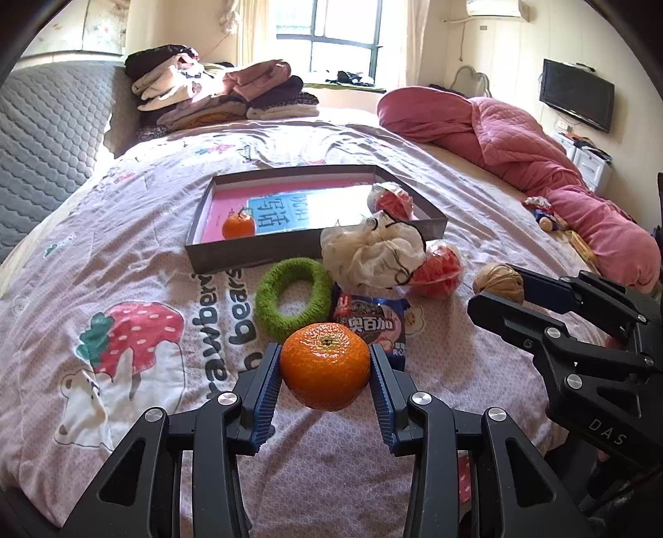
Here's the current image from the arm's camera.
**please estimate depth for pixel 248,144
Give it in centimeters. Leave out the unit.**
60.2

**Compared with the grey box lid near 249,250, is pixel 174,359 farther from the camera? Return a boolean.**
false

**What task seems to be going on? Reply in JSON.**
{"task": "picking up an orange fruit with the gripper", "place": "on a bed"}

**camera distance: the pink strawberry-print cover near 124,330 less than the pink quilt near 517,140? Return a boolean.**
true

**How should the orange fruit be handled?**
Grip it gently around its sides so the soft peel isn't crushed.

**Can you tell me which is farther away, pixel 299,333 or pixel 527,183?**
pixel 527,183

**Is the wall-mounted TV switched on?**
No, its screen is dark.

